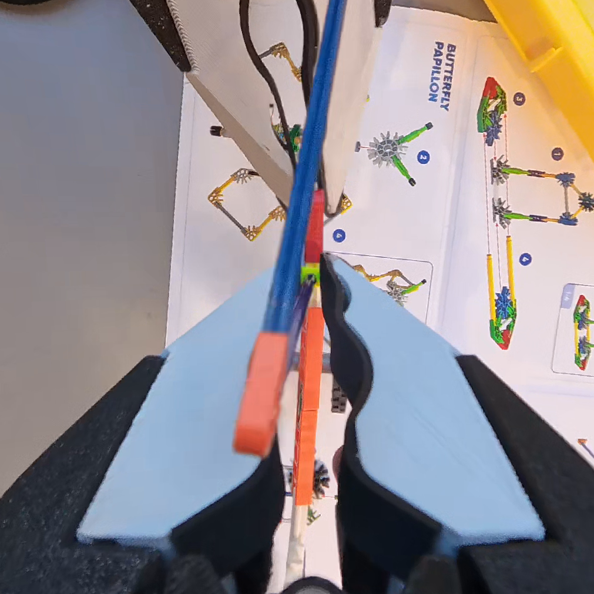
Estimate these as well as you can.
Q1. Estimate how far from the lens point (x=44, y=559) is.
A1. 61 millimeters

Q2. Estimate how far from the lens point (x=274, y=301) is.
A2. 92 millimeters

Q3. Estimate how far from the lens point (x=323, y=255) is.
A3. 148 millimeters

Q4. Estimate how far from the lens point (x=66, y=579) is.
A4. 59 millimeters

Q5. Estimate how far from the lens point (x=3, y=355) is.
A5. 253 millimeters

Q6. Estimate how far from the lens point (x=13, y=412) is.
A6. 255 millimeters

